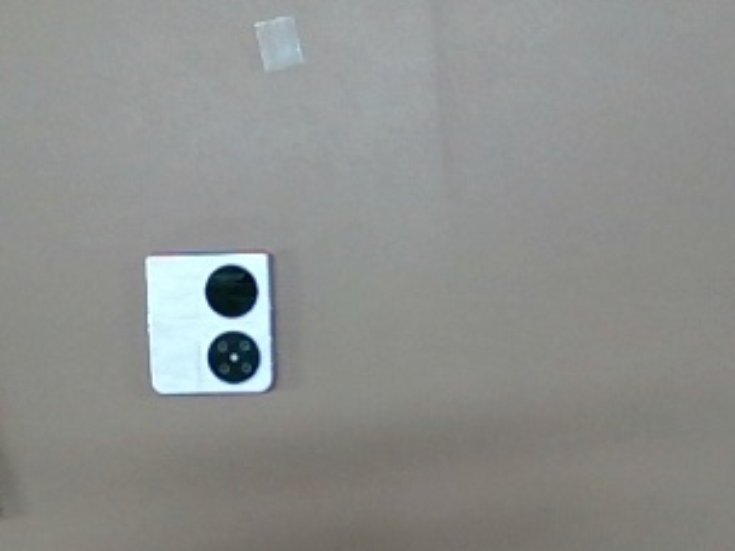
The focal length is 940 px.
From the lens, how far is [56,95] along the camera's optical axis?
566mm

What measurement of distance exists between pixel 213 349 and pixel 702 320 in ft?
0.97

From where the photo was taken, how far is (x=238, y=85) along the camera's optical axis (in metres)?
0.56

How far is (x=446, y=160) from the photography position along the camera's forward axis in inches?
22.24

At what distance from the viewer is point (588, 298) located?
1.865ft

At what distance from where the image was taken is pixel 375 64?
562 mm

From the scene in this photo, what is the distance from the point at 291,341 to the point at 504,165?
0.548 feet

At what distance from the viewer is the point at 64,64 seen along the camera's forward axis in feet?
1.85

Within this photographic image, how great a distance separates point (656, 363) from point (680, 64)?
18.0 centimetres

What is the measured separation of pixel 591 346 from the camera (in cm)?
57.0

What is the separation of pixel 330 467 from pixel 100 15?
1.010 ft

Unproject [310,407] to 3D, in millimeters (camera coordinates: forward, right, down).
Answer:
(575, -35, 81)

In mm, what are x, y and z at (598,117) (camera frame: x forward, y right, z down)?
(562, 138, -95)

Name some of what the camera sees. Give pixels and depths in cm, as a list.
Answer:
- lavender phone (211, 322): 56.7 cm

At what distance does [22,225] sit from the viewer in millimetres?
572
